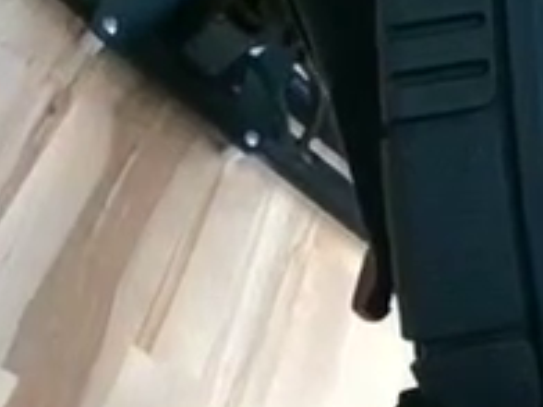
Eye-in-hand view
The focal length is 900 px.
### From this vantage point, how far off is the point at (234, 325)?
Somewhere near 0.547 m.

### What's the distance from my viewpoint to the point at (322, 283)?
The camera is 0.607 m from the point at (322, 283).

### Depth of the point at (275, 206) from the viewer?
Around 0.613 m.

### The point at (123, 397) vs the point at (211, 186), which is nearer the lens?
The nearer one is the point at (123, 397).

### 0.7 m — is the point at (187, 336) closer than that to the camera?
Yes

### Depth reading at the point at (198, 159)?
I'd say 0.585 m.

### Determine the distance from the point at (123, 397) to the point at (198, 159).
I get 0.168 m.

### Quick check: how far is the point at (275, 206) from the point at (211, 186)?
Roughly 0.050 m in a straight line.

